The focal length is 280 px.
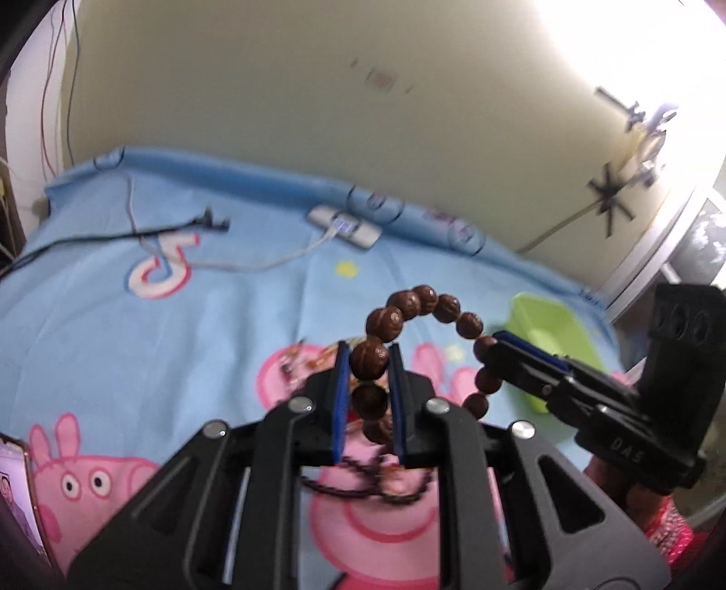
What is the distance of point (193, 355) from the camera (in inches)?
7.27

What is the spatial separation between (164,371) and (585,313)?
741 millimetres

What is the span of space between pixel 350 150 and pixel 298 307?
223 mm

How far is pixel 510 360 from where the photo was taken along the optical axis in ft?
0.44

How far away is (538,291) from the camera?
0.46 m

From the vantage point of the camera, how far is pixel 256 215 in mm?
330

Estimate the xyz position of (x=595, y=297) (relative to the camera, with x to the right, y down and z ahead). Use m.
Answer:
(0.583, 0.022, 0.537)

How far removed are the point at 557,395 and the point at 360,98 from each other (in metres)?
0.36

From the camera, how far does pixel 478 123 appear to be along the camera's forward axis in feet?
1.04

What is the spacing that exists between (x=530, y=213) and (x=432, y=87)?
0.28 m

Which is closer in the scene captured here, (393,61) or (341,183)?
(393,61)

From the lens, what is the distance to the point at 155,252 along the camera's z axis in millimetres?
233

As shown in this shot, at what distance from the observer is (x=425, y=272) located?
1.230 ft

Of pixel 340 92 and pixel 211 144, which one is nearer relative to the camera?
pixel 340 92

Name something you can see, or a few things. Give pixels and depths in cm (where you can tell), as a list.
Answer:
- bed (181, 327): 19.5 cm
- walnut-bead bracelet (424, 299)

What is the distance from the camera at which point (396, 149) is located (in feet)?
1.14

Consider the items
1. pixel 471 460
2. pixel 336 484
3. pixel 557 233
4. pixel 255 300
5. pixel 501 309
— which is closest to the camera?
pixel 471 460

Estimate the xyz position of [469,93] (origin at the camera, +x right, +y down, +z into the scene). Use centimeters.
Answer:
(13.6, -25.7, 28.6)
